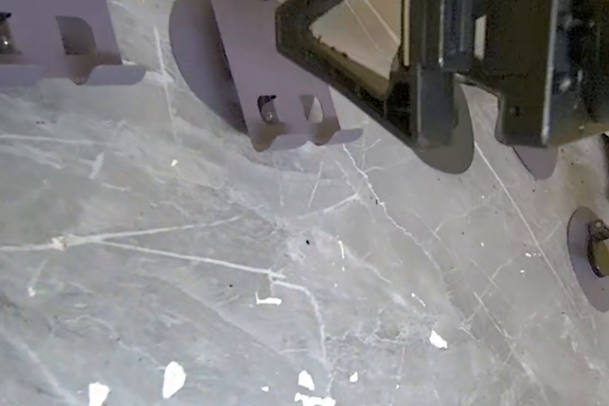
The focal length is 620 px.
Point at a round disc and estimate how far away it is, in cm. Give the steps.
Location: (601, 284)
Edge pixels: (574, 211), (608, 308)
Size in pixels = sqrt((608 - 574)^2 + (308 - 211)^2) = 103 px
Physical size ≈ 8.2 cm
Depth = focal length * physical size / size in pixels = 620 * 8.2 / 103 = 49.4 cm
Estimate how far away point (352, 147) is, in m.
0.345
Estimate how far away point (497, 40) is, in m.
0.164
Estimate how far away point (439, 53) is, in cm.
16.4
